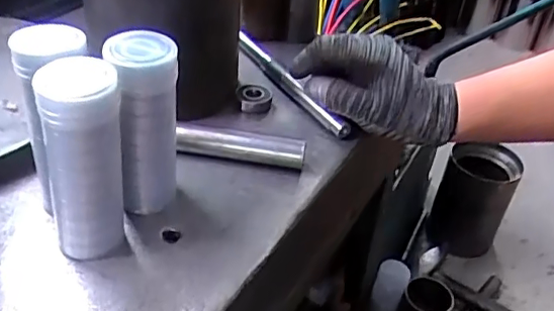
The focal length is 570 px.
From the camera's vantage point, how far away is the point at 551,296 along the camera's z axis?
945mm

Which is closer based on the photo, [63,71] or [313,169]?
[63,71]

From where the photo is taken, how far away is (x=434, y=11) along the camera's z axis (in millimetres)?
1615

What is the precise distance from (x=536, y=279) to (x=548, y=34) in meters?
0.822

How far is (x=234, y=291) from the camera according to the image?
351mm

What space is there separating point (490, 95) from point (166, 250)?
0.298m

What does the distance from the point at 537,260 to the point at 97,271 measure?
2.864ft

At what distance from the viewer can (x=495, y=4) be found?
165.6cm

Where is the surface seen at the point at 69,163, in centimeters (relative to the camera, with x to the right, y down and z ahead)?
(-11.5, 0.4, 31.4)

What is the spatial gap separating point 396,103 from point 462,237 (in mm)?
582

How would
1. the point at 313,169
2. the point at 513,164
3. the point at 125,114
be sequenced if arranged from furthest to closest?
the point at 513,164 > the point at 313,169 > the point at 125,114

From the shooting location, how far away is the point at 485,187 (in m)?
0.917

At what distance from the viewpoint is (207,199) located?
0.407m

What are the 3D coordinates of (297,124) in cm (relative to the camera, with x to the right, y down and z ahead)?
(1.8, -2.7, 49.9)

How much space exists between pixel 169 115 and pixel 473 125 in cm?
26.8

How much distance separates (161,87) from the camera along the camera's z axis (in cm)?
33.3

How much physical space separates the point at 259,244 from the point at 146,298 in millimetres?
81

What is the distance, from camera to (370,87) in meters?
0.465

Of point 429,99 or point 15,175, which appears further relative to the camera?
point 429,99

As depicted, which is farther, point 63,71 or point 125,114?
point 125,114

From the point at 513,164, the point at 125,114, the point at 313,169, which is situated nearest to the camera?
the point at 125,114

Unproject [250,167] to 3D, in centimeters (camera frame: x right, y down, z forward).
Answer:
(-2.1, 0.9, 44.5)

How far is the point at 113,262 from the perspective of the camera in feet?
1.188
